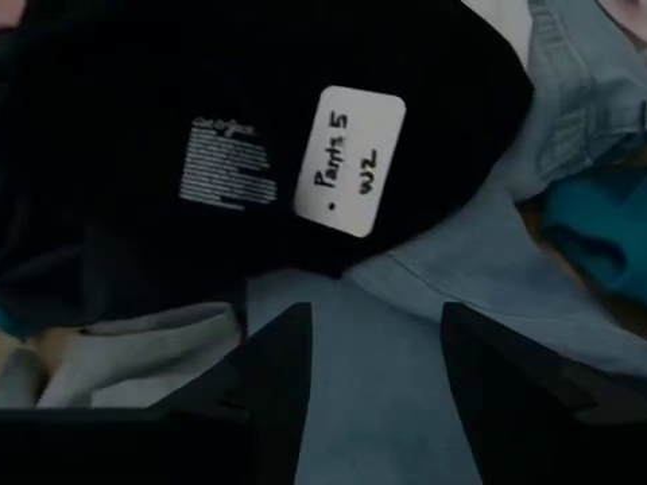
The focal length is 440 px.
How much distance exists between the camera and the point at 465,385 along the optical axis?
0.293 ft

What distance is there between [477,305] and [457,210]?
0.127 ft

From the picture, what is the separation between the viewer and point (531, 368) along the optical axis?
6.9 cm

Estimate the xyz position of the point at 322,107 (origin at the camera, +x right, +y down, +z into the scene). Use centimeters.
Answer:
(0.0, -5.1, 16.5)

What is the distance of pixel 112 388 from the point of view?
20.5 centimetres

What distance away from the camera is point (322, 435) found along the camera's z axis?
185 mm

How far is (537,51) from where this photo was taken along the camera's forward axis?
181 millimetres

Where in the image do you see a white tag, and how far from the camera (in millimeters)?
(349, 158), 159 millimeters

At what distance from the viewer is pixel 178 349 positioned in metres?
0.209

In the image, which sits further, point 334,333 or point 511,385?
point 334,333

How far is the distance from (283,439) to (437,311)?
0.112 m

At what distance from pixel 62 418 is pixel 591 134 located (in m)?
0.215

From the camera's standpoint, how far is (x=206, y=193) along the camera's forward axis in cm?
17.2

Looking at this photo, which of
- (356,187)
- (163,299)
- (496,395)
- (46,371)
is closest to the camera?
(496,395)

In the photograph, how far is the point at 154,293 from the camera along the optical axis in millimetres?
181

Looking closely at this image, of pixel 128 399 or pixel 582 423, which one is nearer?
pixel 582 423

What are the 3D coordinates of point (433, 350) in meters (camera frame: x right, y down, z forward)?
(0.045, 0.044, 0.177)

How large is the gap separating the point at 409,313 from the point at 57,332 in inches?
8.38
